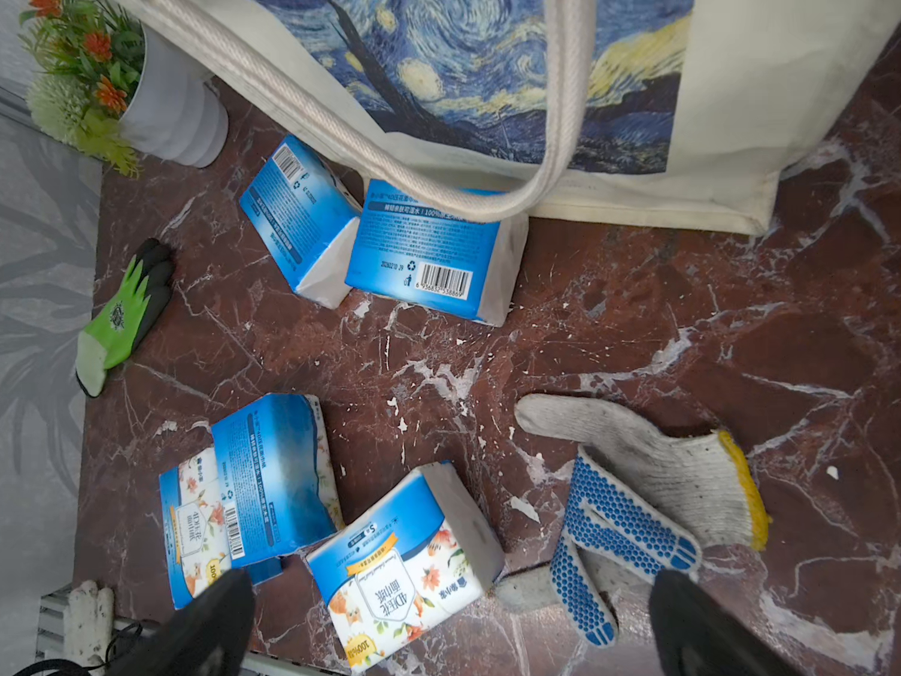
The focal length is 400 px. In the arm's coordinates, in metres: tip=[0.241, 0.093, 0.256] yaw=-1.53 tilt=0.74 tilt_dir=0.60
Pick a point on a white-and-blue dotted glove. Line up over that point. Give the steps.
White-and-blue dotted glove: at (615, 524)
Spot straight below the gripper: (586, 473)
Gap right in the image: about 0.019 m
Gap up in the image: about -0.030 m
Image right, in the arm's axes = (cos(yaw), sin(yaw)) = (cos(-1.53), sin(-1.53)) = (0.041, -0.999)
Image up, in the arm's axes = (-sin(yaw), cos(yaw)) = (0.999, 0.041)
Move = gap right * image right + gap up * image up = 0.019 * (0.041, -0.999) + (-0.030) * (0.999, 0.041) = (-0.029, -0.020) m
Goal = tip + move = (0.241, 0.093) + (-0.029, -0.020) = (0.212, 0.073) m
Distance to move = sqrt((-0.029)^2 + (-0.020)^2) = 0.035 m
Lined up to begin with (within 0.02 m)? 0.035 >= 0.02, so no
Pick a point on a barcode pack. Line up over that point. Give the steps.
Barcode pack: at (252, 494)
Spot straight below the gripper: (586, 473)
Gap right in the image: about -0.282 m
Gap up in the image: about -0.028 m
Image right, in the arm's axes = (cos(yaw), sin(yaw)) = (cos(-1.53), sin(-1.53)) = (0.041, -0.999)
Image up, in the arm's axes = (-sin(yaw), cos(yaw)) = (0.999, 0.041)
Move = gap right * image right + gap up * image up = -0.282 * (0.041, -0.999) + (-0.028) * (0.999, 0.041) = (-0.040, 0.281) m
Goal = tip + move = (0.241, 0.093) + (-0.040, 0.281) = (0.201, 0.374) m
Distance to move = sqrt((-0.040)^2 + 0.281^2) = 0.284 m
Lined up to begin with (within 0.02 m)? 0.284 >= 0.02, so no
